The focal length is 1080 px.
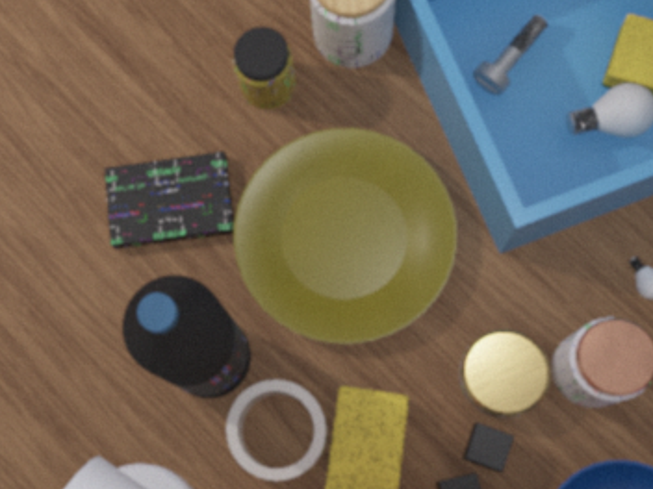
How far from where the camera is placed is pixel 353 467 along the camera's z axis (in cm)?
107.3

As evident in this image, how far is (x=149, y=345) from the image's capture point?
2.839 feet

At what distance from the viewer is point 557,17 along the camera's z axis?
1197 mm

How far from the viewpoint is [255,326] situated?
113.8cm

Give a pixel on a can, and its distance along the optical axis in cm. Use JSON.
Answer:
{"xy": [503, 373], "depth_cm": 108.7}

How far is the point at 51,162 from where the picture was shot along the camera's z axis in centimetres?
118.3

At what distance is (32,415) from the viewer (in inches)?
44.22

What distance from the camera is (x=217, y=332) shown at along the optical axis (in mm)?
895

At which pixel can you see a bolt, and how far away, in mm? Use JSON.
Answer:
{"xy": [509, 58], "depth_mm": 1159}

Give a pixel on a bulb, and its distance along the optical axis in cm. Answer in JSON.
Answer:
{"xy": [648, 280], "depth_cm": 111.0}
